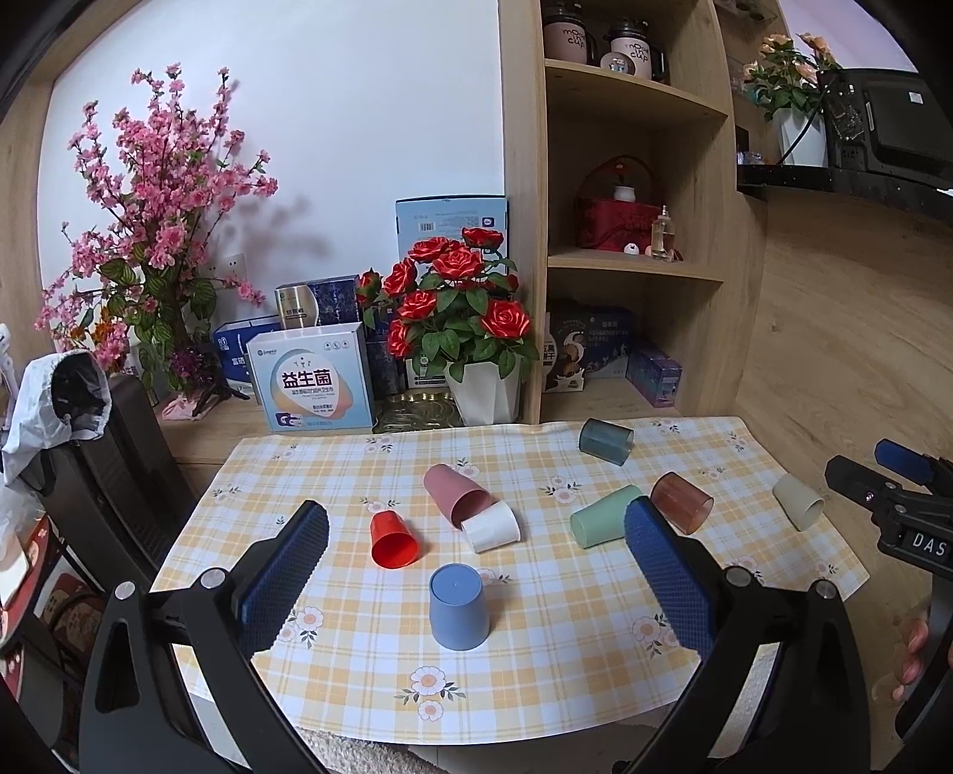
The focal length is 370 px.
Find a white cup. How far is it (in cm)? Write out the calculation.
Pixel: (494, 527)
Endpoints: (469, 541), (515, 517)
Apparent size = √((515 - 469)² + (541 - 517)²) = 52 px
Physical size ≈ 7.1 cm
Distance = focal length · physical size / apparent size = 370 · 7.1 / 52 = 50.5 cm
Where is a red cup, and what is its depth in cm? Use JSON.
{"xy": [395, 549], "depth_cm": 49.0}
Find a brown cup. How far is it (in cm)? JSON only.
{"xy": [683, 503], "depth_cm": 48.1}
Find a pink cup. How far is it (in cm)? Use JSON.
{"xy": [458, 495], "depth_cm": 50.9}
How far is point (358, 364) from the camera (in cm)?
77.1
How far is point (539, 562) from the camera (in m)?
0.47
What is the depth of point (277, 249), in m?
0.90
